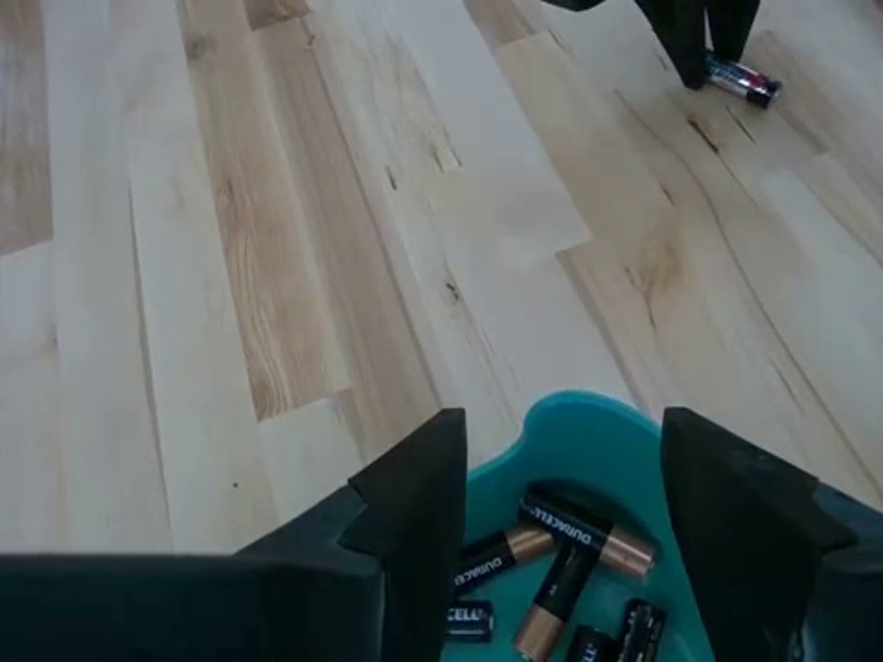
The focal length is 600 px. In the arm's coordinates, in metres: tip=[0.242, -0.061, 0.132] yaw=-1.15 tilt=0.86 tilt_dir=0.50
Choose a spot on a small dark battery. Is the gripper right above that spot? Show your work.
Small dark battery: at (468, 615)
Spot straight below the gripper: (562, 544)
Error right in the picture ~ -0.035 m
Error up in the picture ~ -0.023 m
Picture right, in the arm's axes = (cos(yaw), sin(yaw)) = (cos(-1.15), sin(-1.15)) = (0.408, -0.913)
Picture up, in the arm's axes = (-sin(yaw), cos(yaw)) = (0.913, 0.408)
Move = error right * picture right + error up * picture up = -0.035 * (0.408, -0.913) + (-0.023) * (0.913, 0.408) = (-0.035, 0.023) m
Goal = tip + move = (0.242, -0.061) + (-0.035, 0.023) = (0.207, -0.038) m
Length of the move = sqrt((-0.035)**2 + 0.023**2) = 0.042 m
Lined up (within 0.02 m)? 0.042 >= 0.02, so no
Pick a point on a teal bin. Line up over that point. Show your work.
Teal bin: at (587, 444)
Spot straight below the gripper: (562, 544)
Error right in the picture ~ 0.009 m
Error up in the picture ~ 0.025 m
Picture right, in the arm's axes = (cos(yaw), sin(yaw)) = (cos(-1.15), sin(-1.15)) = (0.408, -0.913)
Picture up, in the arm's axes = (-sin(yaw), cos(yaw)) = (0.913, 0.408)
Move = error right * picture right + error up * picture up = 0.009 * (0.408, -0.913) + 0.025 * (0.913, 0.408) = (0.026, 0.002) m
Goal = tip + move = (0.242, -0.061) + (0.026, 0.002) = (0.268, -0.059) m
Length of the move = sqrt(0.026**2 + 0.002**2) = 0.026 m
Already lined up (within 0.02 m)? 0.026 >= 0.02, so no
